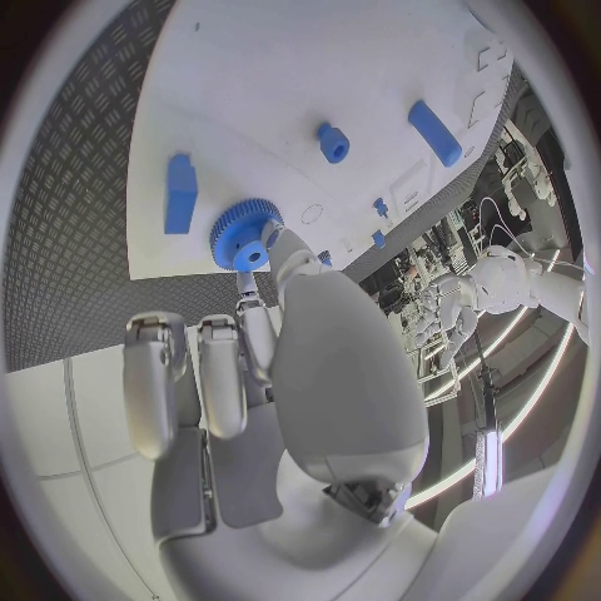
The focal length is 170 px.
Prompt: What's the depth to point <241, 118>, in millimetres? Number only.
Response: 57

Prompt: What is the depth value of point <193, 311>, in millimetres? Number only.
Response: 200

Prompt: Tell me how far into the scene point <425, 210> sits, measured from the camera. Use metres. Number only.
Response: 0.317

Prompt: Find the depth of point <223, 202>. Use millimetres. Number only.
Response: 98

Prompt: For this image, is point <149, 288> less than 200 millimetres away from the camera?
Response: Yes.

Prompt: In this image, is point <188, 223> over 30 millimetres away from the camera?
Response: Yes.

